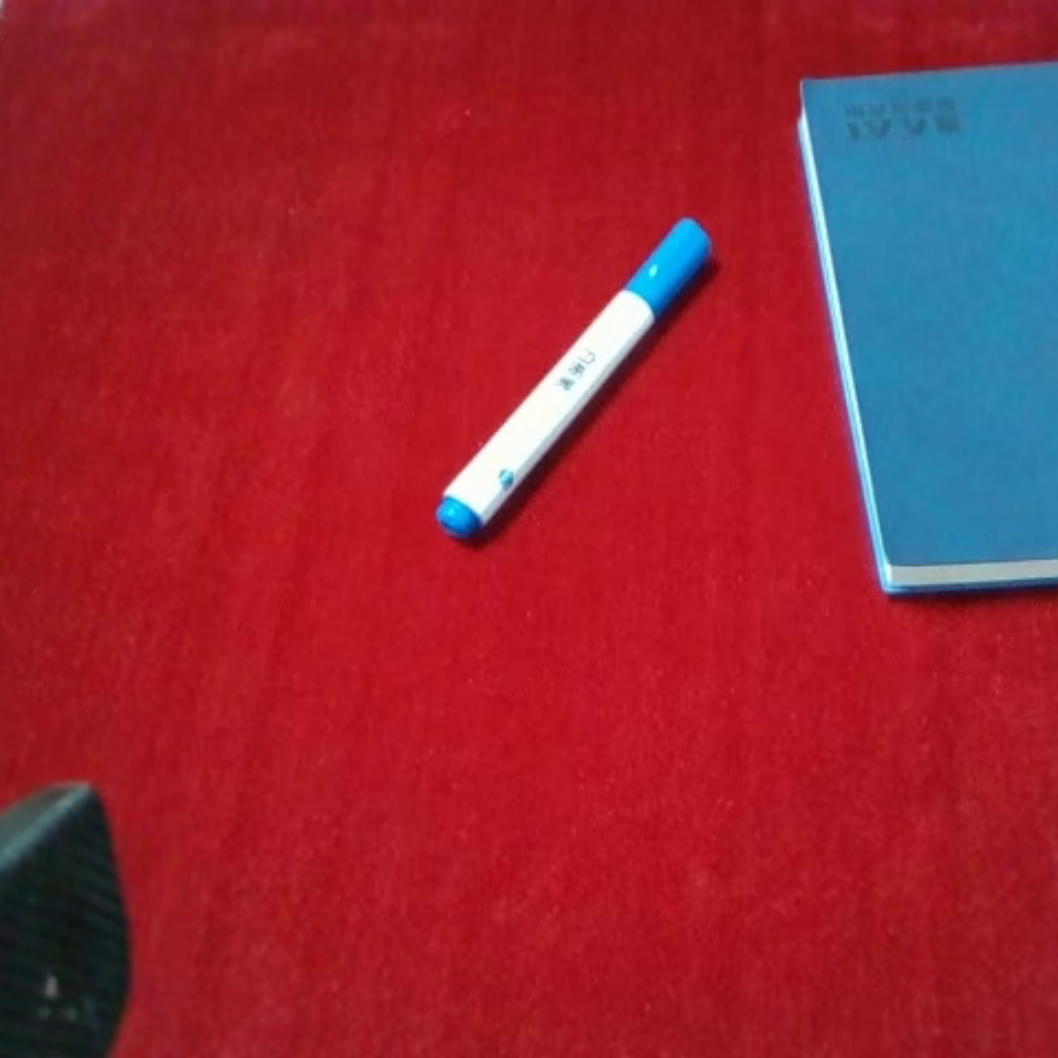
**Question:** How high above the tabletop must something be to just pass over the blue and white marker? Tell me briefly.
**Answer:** Its top is 0.016 m up.

